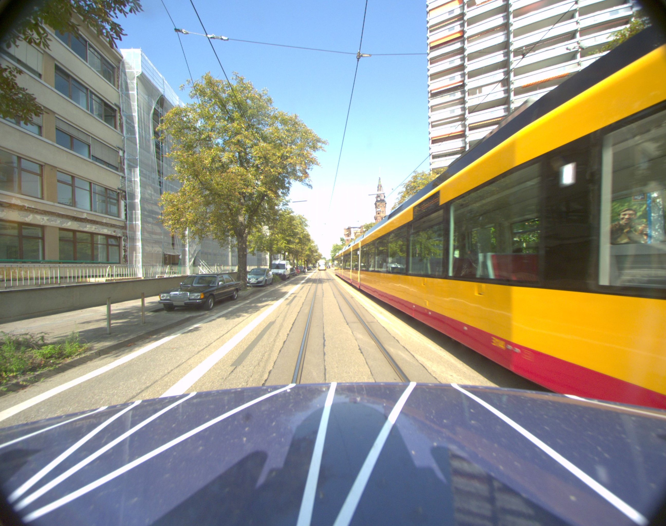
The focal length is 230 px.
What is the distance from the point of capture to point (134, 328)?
21.9 ft

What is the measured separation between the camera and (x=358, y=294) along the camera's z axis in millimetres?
13247

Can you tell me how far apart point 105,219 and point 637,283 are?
94.3ft

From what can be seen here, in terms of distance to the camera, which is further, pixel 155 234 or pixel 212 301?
pixel 155 234

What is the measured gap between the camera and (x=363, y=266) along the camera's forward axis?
1202 cm

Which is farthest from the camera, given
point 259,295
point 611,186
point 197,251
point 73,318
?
point 197,251

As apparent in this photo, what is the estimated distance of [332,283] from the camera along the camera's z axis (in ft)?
68.4

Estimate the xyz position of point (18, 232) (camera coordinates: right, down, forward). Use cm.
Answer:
(-2208, -232, 1635)

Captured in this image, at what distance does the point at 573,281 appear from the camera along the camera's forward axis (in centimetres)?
198

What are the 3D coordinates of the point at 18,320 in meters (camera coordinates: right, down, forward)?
(-9.69, 1.70, 7.17)

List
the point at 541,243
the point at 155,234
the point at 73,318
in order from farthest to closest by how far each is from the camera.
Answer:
the point at 155,234 → the point at 73,318 → the point at 541,243

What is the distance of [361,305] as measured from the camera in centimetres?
960

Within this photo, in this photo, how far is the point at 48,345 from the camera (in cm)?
527

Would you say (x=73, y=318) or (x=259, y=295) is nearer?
(x=73, y=318)

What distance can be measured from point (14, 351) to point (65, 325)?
151 inches

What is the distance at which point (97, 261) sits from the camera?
71.4ft

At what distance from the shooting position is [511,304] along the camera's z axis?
8.25ft

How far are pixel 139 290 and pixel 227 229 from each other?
5715 millimetres

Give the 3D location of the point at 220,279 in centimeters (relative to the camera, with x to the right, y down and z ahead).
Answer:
(-530, 65, 1085)

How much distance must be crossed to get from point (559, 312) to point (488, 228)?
472cm

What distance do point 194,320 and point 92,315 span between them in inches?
155

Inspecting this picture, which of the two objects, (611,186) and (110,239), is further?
(110,239)

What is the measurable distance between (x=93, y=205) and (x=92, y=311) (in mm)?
15562
